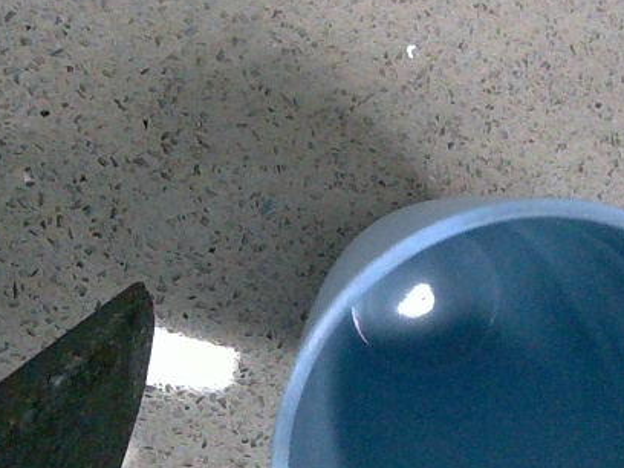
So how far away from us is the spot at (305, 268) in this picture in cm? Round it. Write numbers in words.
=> eighteen centimetres
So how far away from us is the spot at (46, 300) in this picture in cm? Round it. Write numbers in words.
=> sixteen centimetres
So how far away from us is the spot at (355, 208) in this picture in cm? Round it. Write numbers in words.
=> eighteen centimetres
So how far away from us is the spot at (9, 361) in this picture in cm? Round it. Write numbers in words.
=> fifteen centimetres
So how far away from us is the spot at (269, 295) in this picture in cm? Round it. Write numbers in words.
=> eighteen centimetres
